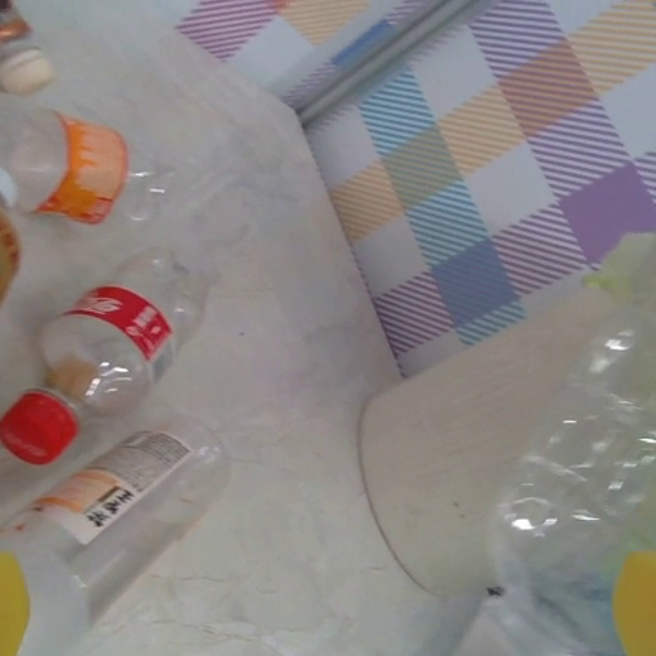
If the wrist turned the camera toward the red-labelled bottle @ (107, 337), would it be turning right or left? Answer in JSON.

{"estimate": "left"}

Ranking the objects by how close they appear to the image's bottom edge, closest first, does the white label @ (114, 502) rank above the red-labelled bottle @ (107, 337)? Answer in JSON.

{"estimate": "yes"}

